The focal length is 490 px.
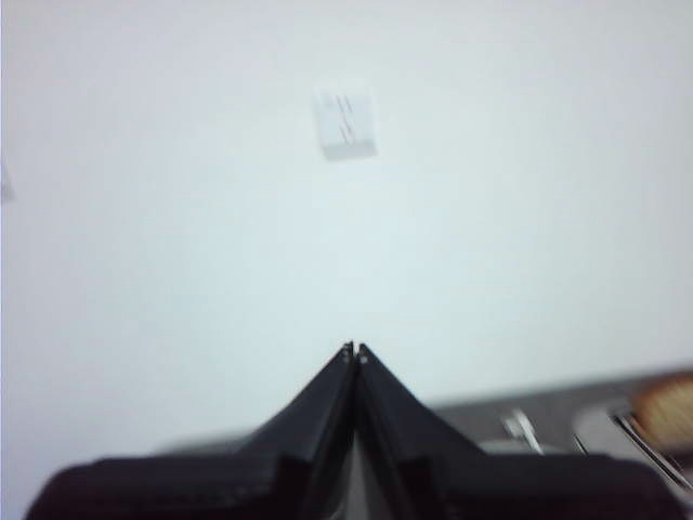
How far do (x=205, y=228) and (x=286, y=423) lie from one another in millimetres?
769

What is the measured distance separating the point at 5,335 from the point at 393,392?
93.1 centimetres

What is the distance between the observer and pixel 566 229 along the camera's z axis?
0.879 m

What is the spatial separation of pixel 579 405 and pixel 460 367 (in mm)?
210

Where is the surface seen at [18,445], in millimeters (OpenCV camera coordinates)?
(-587, 325, 859)

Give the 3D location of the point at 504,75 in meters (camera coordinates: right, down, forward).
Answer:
(0.245, -0.304, 0.812)

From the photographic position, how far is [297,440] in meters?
0.083

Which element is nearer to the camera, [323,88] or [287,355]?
[323,88]

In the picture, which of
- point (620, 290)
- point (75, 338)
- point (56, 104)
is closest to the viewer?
point (56, 104)

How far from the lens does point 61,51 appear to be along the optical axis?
747 mm

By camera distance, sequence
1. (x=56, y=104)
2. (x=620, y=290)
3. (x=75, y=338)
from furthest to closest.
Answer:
(x=620, y=290) > (x=75, y=338) > (x=56, y=104)

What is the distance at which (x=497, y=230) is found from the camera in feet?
2.842

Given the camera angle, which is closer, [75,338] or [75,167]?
[75,167]

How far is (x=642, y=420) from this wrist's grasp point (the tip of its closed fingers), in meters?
0.490

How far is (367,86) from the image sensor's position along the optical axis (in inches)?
31.25

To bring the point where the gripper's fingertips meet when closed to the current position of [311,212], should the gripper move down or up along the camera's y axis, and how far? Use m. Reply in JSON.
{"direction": "up", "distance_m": 0.107}

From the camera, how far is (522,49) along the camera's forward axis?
2.644 feet

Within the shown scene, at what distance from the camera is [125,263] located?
814 millimetres

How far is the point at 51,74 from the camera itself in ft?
2.464

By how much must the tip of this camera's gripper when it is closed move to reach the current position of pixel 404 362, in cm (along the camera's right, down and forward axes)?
(9.1, 16.1, 77.2)

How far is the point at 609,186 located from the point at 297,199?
0.546m

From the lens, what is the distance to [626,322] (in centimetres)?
93.9

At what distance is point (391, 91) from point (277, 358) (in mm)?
497

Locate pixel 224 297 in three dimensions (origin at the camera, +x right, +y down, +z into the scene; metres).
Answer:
(-0.223, 0.064, 0.842)

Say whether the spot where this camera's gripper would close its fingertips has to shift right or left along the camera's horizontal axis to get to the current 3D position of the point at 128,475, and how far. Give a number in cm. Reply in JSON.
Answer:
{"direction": "left", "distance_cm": 2.5}

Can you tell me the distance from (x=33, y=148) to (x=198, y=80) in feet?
0.913
